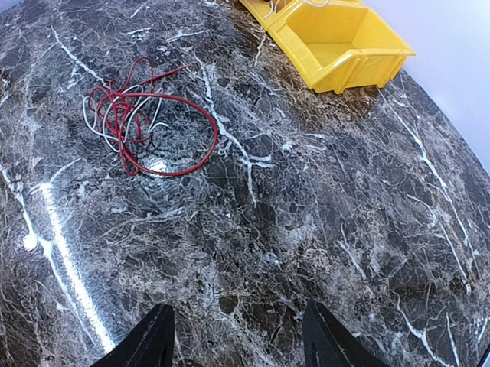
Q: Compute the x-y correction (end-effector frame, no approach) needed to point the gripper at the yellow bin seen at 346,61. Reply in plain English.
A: 120 mm right and 101 mm up to line up with the yellow bin seen at 346,61.
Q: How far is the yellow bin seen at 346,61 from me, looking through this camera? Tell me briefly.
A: Somewhere near 254 mm.
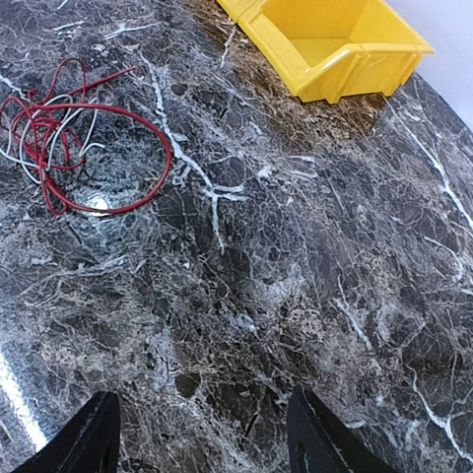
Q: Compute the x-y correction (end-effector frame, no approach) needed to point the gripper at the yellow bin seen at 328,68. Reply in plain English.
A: 105 mm right and 109 mm up to line up with the yellow bin seen at 328,68.
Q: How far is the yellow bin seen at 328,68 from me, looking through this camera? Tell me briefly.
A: Somewhere near 248 mm.
